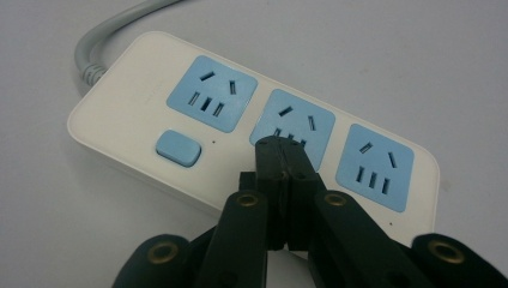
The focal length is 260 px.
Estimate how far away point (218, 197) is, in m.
0.11
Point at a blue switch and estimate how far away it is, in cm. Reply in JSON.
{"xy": [179, 147], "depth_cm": 11.0}
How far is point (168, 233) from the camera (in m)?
0.12
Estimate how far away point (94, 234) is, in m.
0.12
